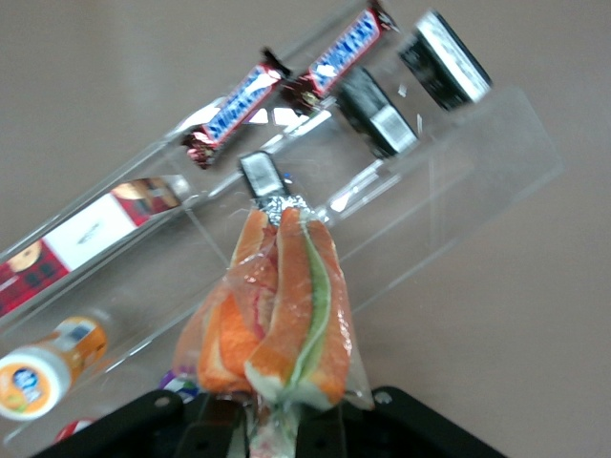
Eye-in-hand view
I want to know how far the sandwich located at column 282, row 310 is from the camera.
Around 12.0 cm.
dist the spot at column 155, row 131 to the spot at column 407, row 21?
Around 31.4 cm.
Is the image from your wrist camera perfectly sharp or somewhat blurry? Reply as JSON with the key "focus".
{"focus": "somewhat blurry"}
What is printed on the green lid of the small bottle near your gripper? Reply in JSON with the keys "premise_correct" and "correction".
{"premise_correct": false, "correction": "The small bottle's lid is white, not green."}
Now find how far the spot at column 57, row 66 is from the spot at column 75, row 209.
Around 16.2 cm.
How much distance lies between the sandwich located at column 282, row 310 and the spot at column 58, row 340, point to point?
Around 29.2 cm.
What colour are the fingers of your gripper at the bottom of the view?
The gripper fingers are black.
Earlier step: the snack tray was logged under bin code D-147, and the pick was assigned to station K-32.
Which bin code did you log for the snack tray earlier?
The snack tray was logged under bin code D-147.
